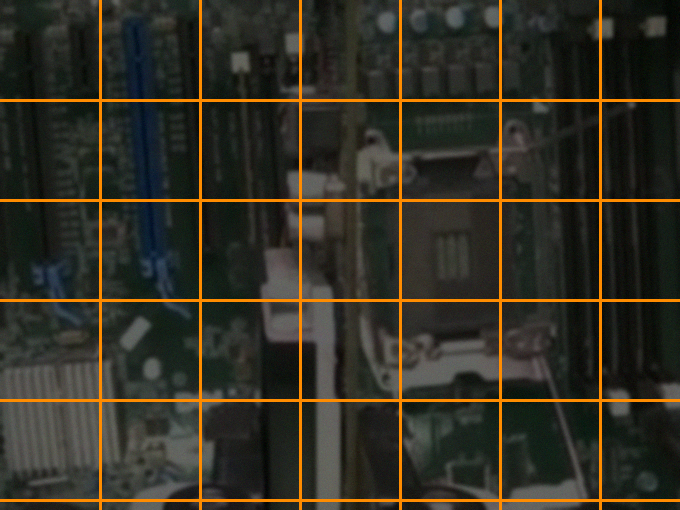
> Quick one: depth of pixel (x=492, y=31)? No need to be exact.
349 millimeters.
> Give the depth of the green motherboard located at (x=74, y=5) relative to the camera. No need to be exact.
329 millimeters.
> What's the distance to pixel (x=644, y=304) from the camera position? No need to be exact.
374 millimeters.
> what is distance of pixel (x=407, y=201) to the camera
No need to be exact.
355 millimeters.
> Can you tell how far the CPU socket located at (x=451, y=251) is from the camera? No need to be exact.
360 millimeters.
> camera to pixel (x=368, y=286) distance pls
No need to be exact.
359 millimeters.
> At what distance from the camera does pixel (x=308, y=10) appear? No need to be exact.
340 millimeters.
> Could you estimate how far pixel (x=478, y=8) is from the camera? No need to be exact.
347 millimeters.
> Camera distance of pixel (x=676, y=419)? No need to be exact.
378 millimeters.
